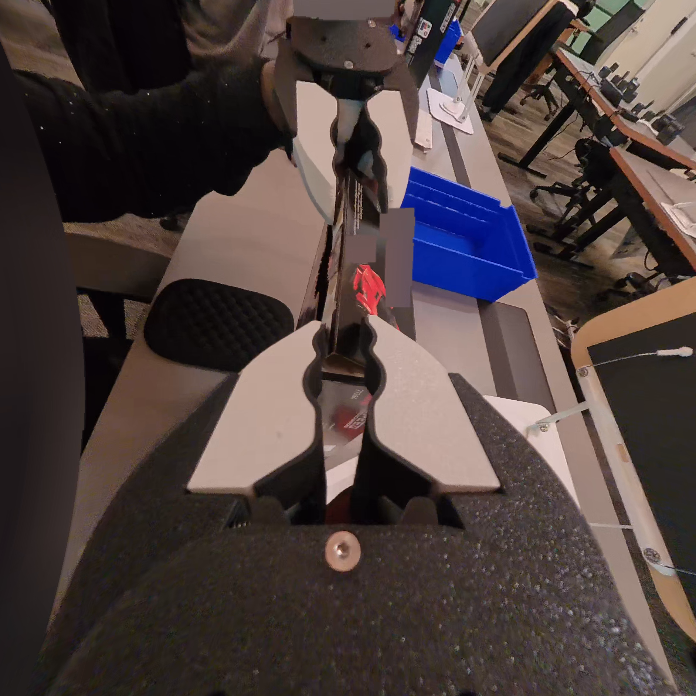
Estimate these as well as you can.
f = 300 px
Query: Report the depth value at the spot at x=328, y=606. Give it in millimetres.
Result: 44 millimetres
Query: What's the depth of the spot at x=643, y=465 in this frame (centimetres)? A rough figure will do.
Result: 31 centimetres
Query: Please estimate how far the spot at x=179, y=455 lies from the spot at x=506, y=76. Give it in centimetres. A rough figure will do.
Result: 391 centimetres
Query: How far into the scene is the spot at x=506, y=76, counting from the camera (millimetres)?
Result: 2693 millimetres
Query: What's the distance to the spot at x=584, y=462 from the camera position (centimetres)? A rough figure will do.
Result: 52 centimetres
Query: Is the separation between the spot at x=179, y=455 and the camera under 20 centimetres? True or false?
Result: true
